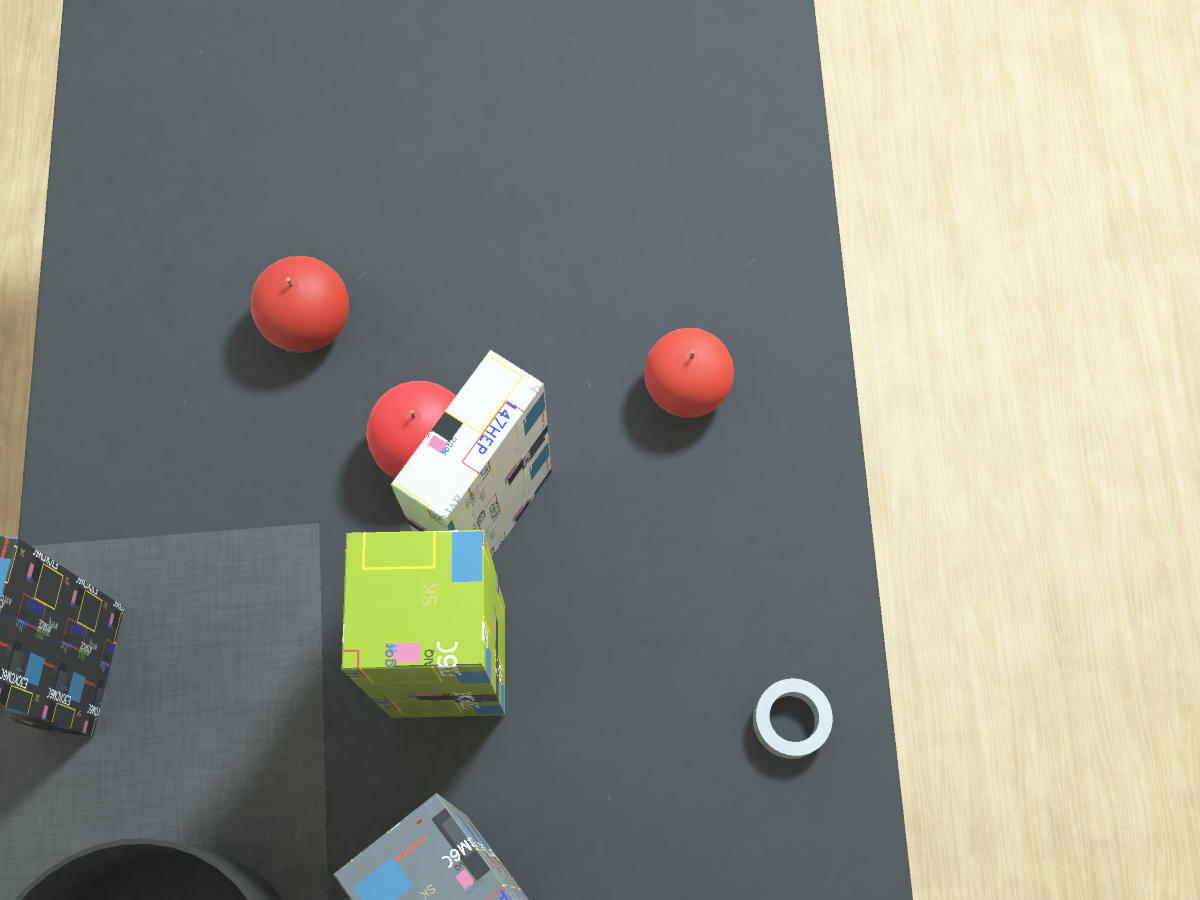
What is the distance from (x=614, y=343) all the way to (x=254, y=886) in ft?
1.419

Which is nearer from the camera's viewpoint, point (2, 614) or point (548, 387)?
point (2, 614)

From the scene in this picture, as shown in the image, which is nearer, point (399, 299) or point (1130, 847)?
point (399, 299)

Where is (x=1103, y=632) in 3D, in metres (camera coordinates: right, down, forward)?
(0.555, 0.201, 1.545)

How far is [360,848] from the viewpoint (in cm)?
89.2

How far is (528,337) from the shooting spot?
3.285 feet

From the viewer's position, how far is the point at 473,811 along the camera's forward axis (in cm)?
89.9

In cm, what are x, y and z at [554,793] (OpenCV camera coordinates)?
(-2.9, 22.1, 90.3)

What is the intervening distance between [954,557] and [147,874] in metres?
0.980

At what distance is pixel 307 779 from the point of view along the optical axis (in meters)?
0.904

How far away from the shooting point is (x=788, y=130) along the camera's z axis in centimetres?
105.5

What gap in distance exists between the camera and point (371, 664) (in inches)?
28.79

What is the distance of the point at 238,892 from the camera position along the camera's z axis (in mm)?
878

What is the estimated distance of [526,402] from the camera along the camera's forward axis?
2.625ft

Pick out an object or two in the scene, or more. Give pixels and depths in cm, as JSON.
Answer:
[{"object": "box", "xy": [424, 623], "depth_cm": 73.8}]

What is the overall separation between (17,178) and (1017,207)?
3.996 ft

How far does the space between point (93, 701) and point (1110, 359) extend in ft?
3.990

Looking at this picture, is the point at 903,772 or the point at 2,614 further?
the point at 903,772
